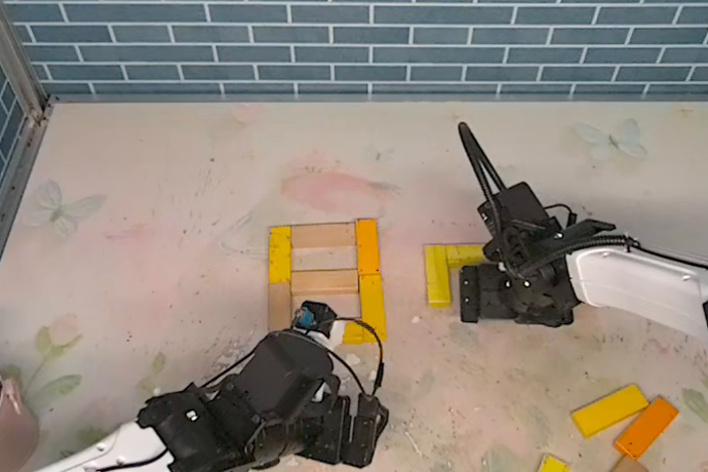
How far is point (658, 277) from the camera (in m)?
0.607
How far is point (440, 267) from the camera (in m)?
1.021
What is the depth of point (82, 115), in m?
1.223
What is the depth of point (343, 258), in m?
1.043
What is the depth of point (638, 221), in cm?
109.4
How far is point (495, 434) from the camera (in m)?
0.892
